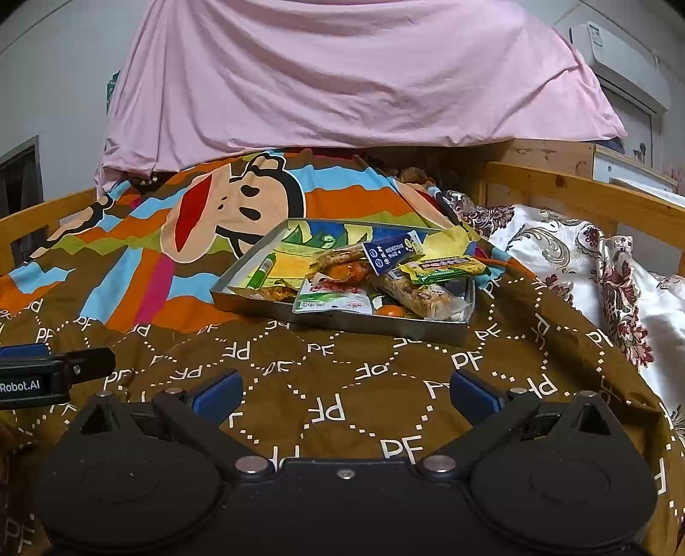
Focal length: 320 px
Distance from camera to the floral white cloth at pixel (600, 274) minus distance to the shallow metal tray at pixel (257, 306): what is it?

-11.9 centimetres.

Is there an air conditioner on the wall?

Yes, at the upper right.

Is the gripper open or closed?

Open.

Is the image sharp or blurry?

Mostly sharp.

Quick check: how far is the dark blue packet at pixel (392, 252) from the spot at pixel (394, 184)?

31.9 centimetres.

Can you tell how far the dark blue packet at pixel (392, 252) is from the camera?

42.3 centimetres.

